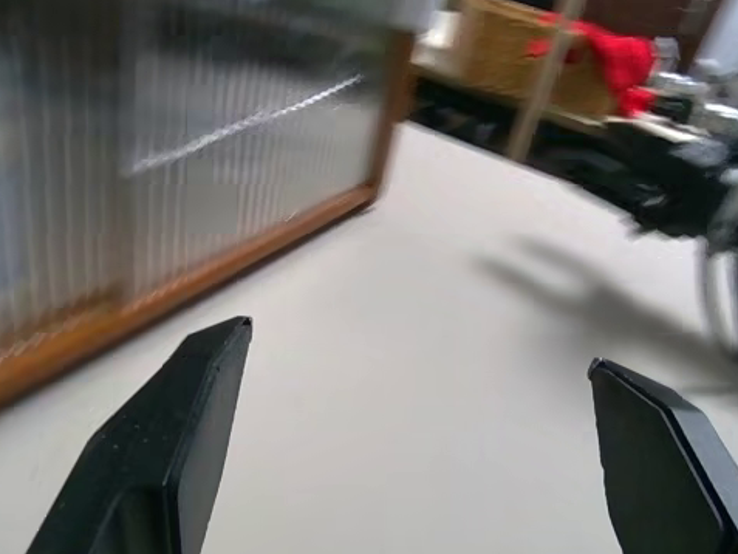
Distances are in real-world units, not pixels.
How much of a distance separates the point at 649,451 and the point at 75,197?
205mm

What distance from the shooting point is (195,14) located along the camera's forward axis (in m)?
0.24

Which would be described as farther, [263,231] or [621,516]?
[263,231]

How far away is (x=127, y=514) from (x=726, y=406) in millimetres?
380

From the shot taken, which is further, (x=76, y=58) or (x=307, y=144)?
(x=307, y=144)

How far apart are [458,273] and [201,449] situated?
365 mm

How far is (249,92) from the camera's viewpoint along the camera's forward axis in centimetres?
29.3

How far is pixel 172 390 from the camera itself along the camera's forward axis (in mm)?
80

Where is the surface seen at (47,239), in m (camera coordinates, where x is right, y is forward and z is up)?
(-0.114, 0.218, 0.013)

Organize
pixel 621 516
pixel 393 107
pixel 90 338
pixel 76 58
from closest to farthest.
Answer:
pixel 621 516 → pixel 76 58 → pixel 90 338 → pixel 393 107

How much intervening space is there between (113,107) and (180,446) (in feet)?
0.59

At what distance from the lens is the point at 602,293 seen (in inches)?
17.64

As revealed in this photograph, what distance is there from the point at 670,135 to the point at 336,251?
0.24 metres

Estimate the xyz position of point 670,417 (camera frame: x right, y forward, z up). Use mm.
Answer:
(43, 84, -20)

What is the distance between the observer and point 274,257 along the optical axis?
39.8 centimetres

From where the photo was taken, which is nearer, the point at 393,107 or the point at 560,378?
the point at 560,378

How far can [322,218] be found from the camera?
0.43 metres

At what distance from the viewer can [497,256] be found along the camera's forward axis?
469 mm

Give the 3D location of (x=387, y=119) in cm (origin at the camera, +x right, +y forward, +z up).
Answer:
(1.4, 45.6, 11.5)

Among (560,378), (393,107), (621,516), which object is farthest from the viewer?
(393,107)

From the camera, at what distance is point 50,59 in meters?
0.19

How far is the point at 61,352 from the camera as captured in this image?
244mm

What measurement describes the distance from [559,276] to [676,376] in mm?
119
